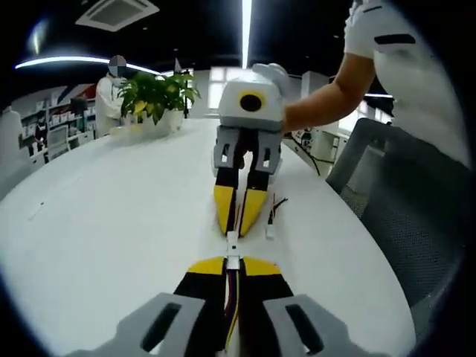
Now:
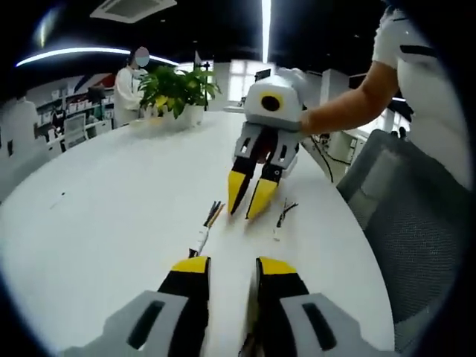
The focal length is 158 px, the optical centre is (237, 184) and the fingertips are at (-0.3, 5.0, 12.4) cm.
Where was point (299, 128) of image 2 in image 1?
[281, 127]
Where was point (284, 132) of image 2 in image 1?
[265, 133]
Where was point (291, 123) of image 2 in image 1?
[273, 123]
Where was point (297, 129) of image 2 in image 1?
[280, 128]
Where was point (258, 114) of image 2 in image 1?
[237, 115]
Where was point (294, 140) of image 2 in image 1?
[277, 141]
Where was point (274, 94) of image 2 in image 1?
[254, 92]
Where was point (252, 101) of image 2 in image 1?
[230, 101]
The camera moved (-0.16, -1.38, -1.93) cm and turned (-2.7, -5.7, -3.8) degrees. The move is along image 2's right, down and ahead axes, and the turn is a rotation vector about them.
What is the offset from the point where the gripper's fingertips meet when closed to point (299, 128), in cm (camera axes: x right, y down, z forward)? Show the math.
Same point in image 1: (281, 127)
Lens distortion: small
Corrected for the turn = (281, 127) rotated by (2.7, 5.7, 3.8) degrees = (304, 120)
Parallax in y = 120 - 128 = -8 px, too small to triangulate
Estimated depth ≈ 18.9 cm
Right of the camera ≈ 8.3 cm
Down from the camera ≈ -7.5 cm
From the fingertips = (right, down, depth) - fingertips = (8.3, -7.5, 18.9) - (-0.3, 5.0, 12.4) = (8.6, -12.5, 6.5) cm
Would the fingertips close on that exact spot? no
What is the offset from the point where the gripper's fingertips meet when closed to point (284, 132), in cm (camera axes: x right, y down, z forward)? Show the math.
Same point in image 1: (265, 133)
Lens distortion: small
Corrected for the turn = (265, 133) rotated by (2.7, 5.7, 3.8) degrees = (286, 126)
Parallax in y = 126 - 132 = -6 px, too small to triangulate
Estimated depth ≈ 19.8 cm
Right of the camera ≈ 6.4 cm
Down from the camera ≈ -7.1 cm
From the fingertips = (right, down, depth) - fingertips = (6.4, -7.1, 19.8) - (-0.3, 5.0, 12.4) = (6.7, -12.1, 7.4) cm
Would the fingertips close on that exact spot? no
